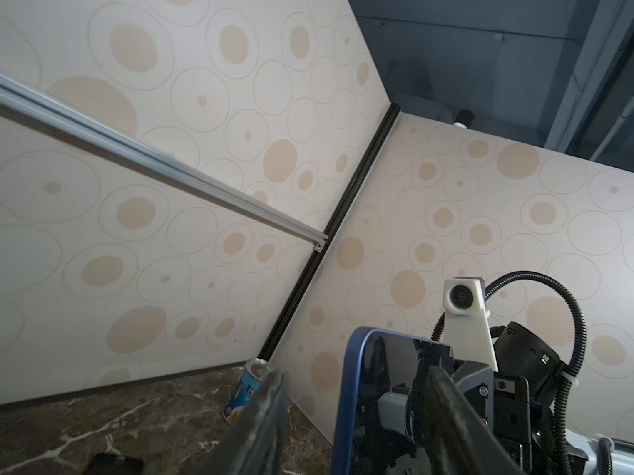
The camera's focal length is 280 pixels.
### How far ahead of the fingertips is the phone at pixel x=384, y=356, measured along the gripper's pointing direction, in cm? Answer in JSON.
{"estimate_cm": 2.1}

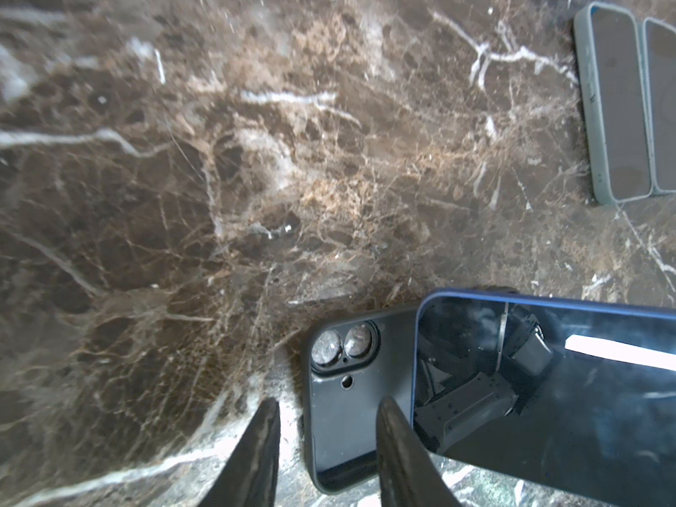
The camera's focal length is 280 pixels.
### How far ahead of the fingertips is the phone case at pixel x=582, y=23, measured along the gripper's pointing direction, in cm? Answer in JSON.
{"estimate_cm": 21.2}

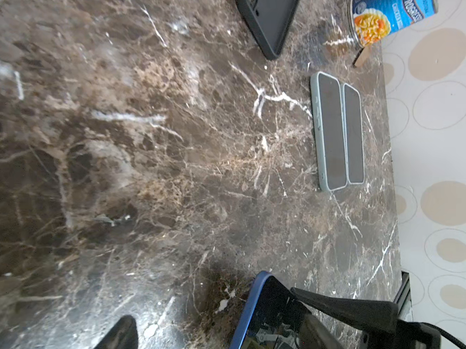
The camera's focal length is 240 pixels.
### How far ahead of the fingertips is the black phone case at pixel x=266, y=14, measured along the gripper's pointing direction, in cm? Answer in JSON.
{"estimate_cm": 23.7}

